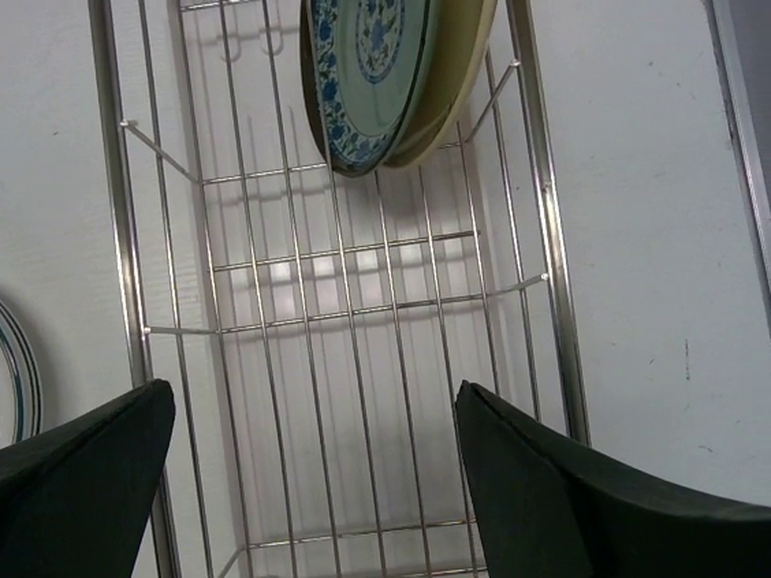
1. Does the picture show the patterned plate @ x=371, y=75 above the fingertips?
yes
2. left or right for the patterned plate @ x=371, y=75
right
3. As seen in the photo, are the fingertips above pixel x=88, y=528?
yes
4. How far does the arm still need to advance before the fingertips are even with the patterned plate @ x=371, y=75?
19.6 centimeters
